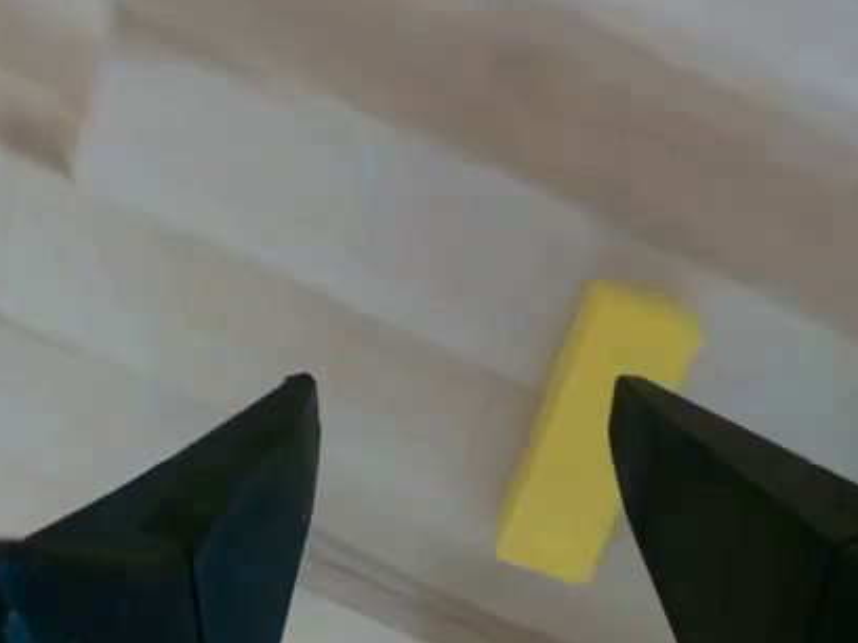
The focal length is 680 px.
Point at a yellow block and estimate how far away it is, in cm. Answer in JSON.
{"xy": [631, 333], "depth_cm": 15.3}
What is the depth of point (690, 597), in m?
0.082
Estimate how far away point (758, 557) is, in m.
0.069
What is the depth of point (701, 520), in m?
0.079
